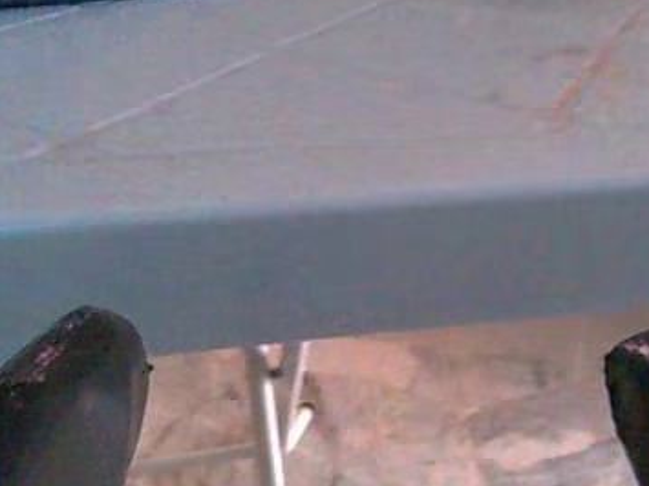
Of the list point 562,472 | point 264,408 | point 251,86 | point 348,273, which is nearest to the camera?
point 348,273

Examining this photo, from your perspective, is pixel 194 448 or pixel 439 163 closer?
pixel 439 163

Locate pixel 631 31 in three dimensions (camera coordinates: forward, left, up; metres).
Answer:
(0.337, -0.136, 0.093)

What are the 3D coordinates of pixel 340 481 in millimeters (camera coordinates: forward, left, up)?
(1057, -24, -348)

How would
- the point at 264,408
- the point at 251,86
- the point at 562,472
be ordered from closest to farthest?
the point at 251,86, the point at 264,408, the point at 562,472

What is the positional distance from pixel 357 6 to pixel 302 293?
219 mm

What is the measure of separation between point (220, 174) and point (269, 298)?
0.108ft

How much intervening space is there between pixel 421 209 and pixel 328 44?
0.137 metres

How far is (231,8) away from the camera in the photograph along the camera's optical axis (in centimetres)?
34.0

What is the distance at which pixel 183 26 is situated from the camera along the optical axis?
307mm

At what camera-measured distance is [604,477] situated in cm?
107.6

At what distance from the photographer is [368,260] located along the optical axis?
0.596ft

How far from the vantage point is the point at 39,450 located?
67 mm

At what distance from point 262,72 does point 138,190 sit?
101mm

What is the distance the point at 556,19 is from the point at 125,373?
1.047ft

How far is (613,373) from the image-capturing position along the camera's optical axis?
10.0cm

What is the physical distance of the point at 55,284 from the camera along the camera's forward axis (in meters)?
0.167

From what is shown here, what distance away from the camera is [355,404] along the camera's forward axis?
120.6 cm

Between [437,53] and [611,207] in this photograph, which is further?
[437,53]

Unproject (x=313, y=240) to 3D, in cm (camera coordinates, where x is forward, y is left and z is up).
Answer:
(17.7, 0.3, 0.0)

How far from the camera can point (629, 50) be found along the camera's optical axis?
307 millimetres

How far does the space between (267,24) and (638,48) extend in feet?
0.501

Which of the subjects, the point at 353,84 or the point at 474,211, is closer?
the point at 474,211
